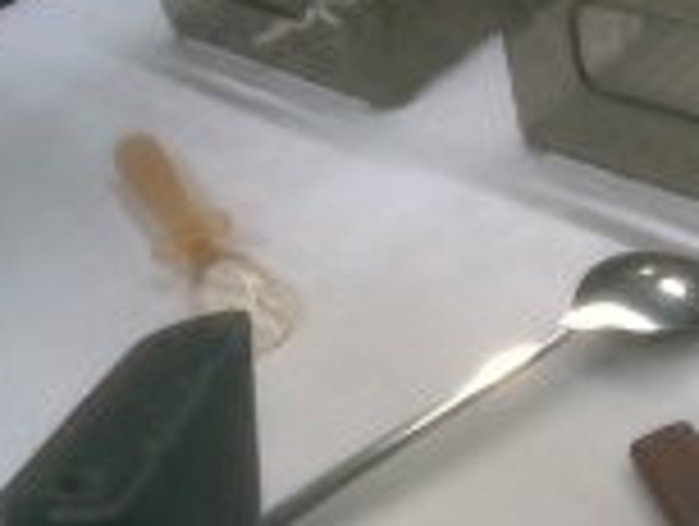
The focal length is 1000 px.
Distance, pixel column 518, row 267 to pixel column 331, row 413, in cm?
7.1 cm
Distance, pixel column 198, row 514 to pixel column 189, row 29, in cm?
39.2 cm
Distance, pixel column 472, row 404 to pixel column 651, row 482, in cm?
5.4 cm
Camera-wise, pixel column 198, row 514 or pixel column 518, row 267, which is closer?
pixel column 198, row 514
